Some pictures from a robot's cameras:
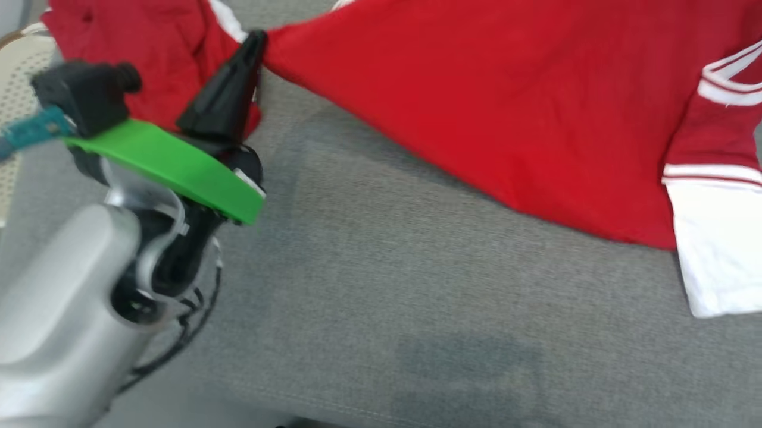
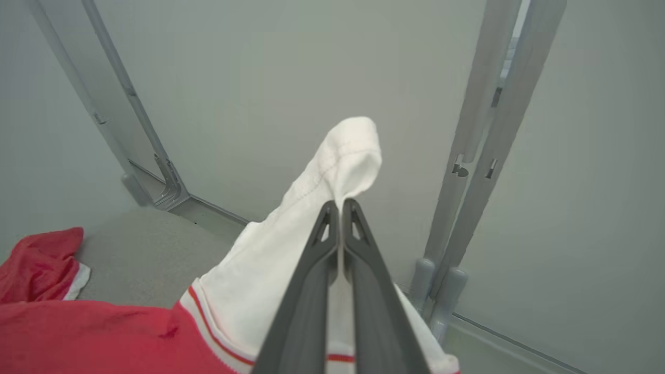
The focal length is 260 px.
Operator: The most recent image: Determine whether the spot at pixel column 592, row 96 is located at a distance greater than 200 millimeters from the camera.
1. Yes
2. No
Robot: 1
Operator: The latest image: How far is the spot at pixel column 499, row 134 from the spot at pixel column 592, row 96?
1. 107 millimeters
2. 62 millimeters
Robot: 1
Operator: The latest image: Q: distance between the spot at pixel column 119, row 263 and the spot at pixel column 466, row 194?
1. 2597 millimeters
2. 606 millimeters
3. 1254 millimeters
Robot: 2
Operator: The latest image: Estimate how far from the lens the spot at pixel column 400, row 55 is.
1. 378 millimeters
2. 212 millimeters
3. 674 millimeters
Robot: 1
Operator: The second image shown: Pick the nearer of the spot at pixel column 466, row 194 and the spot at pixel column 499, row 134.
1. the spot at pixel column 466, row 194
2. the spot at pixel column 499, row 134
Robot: 2
